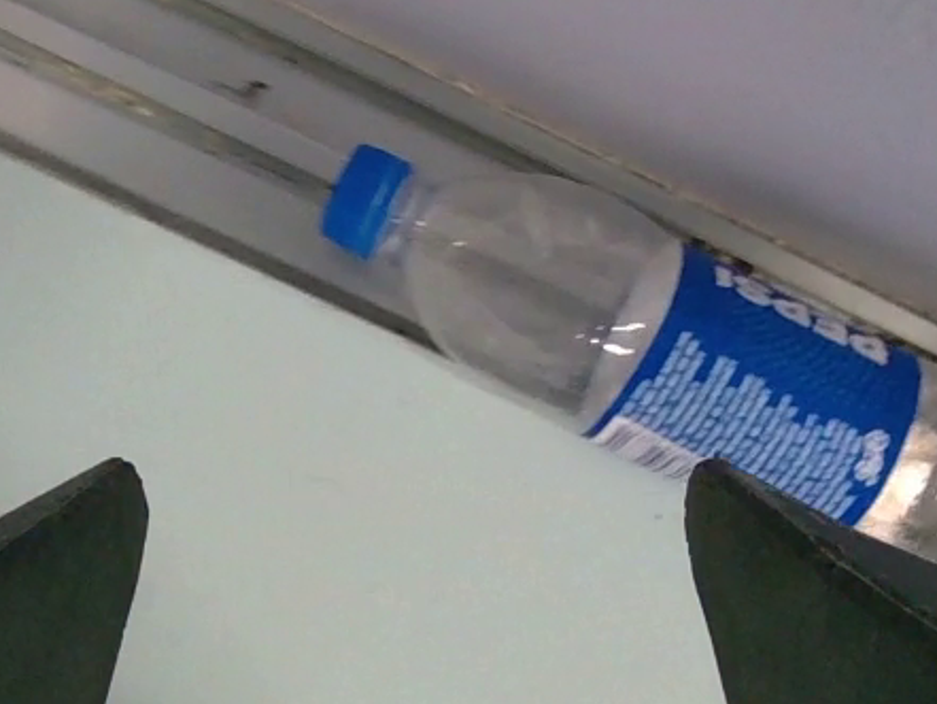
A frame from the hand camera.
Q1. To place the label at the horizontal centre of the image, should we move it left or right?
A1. left

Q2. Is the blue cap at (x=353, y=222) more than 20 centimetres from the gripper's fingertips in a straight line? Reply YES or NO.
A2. NO

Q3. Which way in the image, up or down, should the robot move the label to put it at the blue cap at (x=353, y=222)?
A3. up

